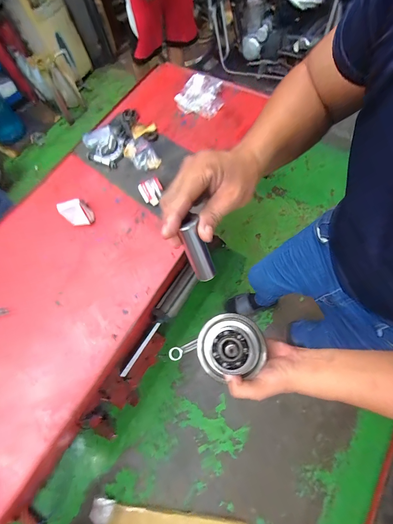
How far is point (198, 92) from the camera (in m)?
0.905
